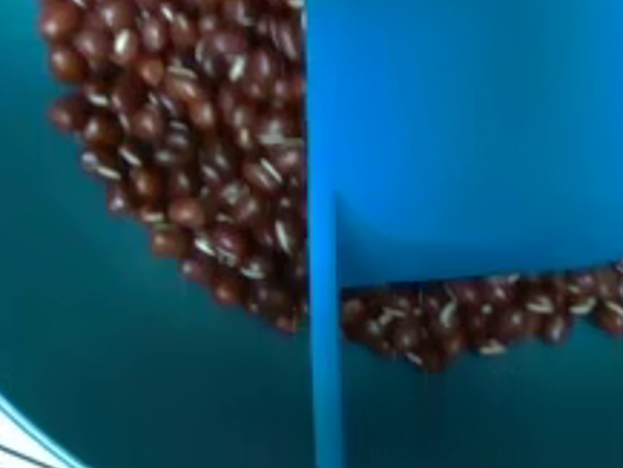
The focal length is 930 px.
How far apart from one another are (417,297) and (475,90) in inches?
1.51

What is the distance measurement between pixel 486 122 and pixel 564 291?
35 millimetres

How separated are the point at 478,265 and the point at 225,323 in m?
0.047

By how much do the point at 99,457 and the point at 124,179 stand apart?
56mm

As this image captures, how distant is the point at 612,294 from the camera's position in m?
0.167

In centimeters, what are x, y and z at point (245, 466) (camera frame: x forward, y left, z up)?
(14.6, 1.0, -3.7)

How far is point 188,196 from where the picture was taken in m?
0.173

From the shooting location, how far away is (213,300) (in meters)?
0.172

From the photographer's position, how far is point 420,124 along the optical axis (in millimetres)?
157

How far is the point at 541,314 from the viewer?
0.170 meters

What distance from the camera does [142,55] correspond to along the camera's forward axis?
17.0cm

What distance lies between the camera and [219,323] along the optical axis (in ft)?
0.558

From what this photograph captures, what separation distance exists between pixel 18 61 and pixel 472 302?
0.089 metres

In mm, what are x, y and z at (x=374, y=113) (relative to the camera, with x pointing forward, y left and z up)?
(157, -11, 20)

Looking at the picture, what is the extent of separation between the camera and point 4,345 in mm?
138

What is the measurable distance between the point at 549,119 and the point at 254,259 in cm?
5.8

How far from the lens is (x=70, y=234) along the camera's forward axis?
0.528ft

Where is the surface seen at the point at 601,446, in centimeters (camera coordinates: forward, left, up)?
(14.6, -4.7, -3.4)
